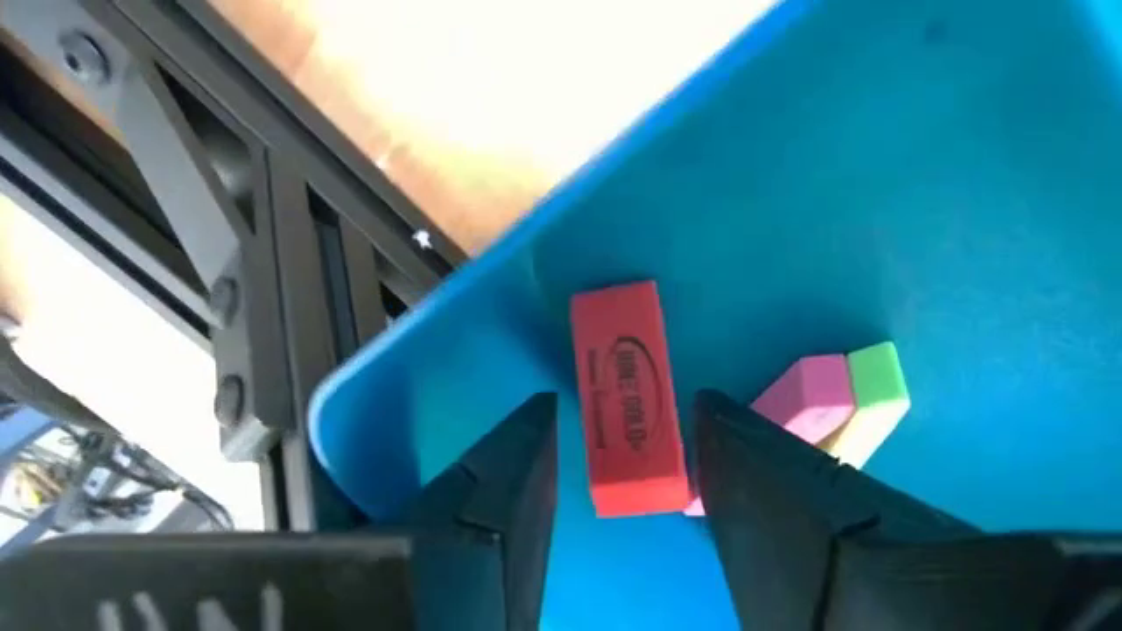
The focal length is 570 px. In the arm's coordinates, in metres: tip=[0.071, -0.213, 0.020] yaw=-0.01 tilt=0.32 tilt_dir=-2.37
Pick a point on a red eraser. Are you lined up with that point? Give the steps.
Red eraser: pixel (630, 421)
Where the gripper would land: (620, 412)
Offset right in the picture ~ 0.002 m
Offset up in the picture ~ -0.002 m
Picture right, in the arm's axes = (cos(yaw), sin(yaw)) = (cos(-0.01), sin(-0.01)) = (1.000, -0.010)
Picture up, in the arm's axes = (-sin(yaw), cos(yaw)) = (0.010, 1.000)
Move = offset right * picture right + offset up * picture up = 0.002 * (1.000, -0.010) + (-0.002) * (0.010, 1.000) = (0.002, -0.002) m
New position = tip + move = (0.071, -0.213) + (0.002, -0.002) = (0.073, -0.215) m
Length of the move = sqrt(0.002**2 + (-0.002)**2) = 0.003 m
Lined up (within 0.02 m)? 0.003 < 0.02, so yes
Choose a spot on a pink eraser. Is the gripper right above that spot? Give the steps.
Pink eraser: pixel (807, 398)
Where the gripper would land: (620, 412)
Offset right in the picture ~ 0.038 m
Offset up in the picture ~ -0.006 m (measured parallel to the ground, though from here the point appears above the landing spot)
Picture right, in the arm's axes = (cos(yaw), sin(yaw)) = (cos(-0.01), sin(-0.01)) = (1.000, -0.010)
Picture up, in the arm's axes = (-sin(yaw), cos(yaw)) = (0.010, 1.000)
Move = offset right * picture right + offset up * picture up = 0.038 * (1.000, -0.010) + (-0.006) * (0.010, 1.000) = (0.038, -0.006) m
New position = tip + move = (0.071, -0.213) + (0.038, -0.006) = (0.109, -0.219) m
Length of the move = sqrt(0.038**2 + (-0.006)**2) = 0.038 m
Lined up (within 0.02 m)? 0.038 >= 0.02, so no
